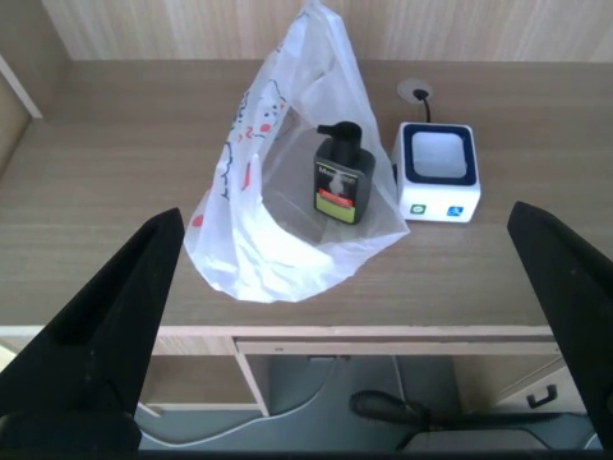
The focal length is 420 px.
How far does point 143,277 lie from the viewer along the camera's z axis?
0.323ft

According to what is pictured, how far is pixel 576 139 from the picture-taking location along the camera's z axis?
0.636 m

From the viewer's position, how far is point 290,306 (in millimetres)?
470

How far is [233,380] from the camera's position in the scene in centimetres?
101.6

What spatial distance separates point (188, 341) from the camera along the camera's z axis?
544 mm

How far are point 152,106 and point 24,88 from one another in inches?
6.67

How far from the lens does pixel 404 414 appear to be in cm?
107.4

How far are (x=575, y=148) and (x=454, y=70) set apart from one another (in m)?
0.228

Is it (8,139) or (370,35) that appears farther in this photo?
(370,35)

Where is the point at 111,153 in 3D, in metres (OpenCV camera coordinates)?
(-0.273, -0.106, 0.597)

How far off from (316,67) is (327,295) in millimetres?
302

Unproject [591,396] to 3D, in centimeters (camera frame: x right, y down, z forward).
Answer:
(6.2, 3.6, 9.2)

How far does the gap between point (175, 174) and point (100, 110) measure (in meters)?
0.188

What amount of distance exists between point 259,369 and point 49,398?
0.829 metres

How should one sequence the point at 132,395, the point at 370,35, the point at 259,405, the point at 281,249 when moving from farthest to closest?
the point at 259,405 > the point at 370,35 > the point at 281,249 > the point at 132,395

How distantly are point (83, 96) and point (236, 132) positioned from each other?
34.3 centimetres

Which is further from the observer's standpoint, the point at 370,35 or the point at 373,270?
the point at 370,35

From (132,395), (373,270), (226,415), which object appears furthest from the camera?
(226,415)

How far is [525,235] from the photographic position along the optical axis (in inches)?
4.80

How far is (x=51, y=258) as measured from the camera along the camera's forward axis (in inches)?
19.62

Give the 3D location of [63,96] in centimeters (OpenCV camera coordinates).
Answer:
(-38.0, -20.8, 66.5)

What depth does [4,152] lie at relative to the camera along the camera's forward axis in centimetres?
59.3

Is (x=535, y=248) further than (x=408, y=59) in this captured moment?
No
